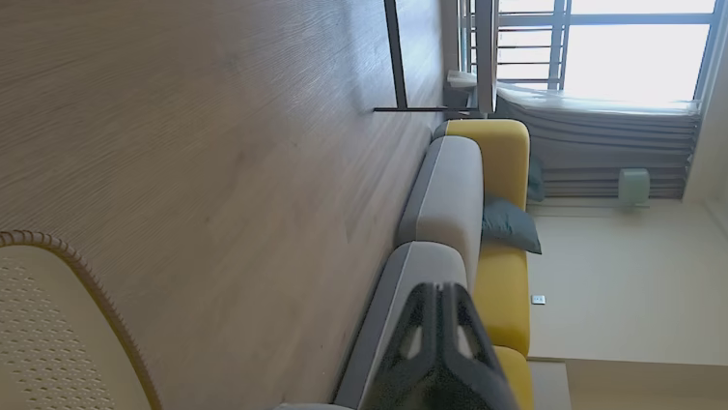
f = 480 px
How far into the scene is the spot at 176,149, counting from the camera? approximately 2.6 ft
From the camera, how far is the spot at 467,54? approximately 11.8 ft
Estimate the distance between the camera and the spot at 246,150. approximately 3.3 ft
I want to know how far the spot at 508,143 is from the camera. approximately 9.6 ft
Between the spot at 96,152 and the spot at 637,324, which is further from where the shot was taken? the spot at 637,324
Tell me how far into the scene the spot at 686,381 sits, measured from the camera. approximately 7.2 ft
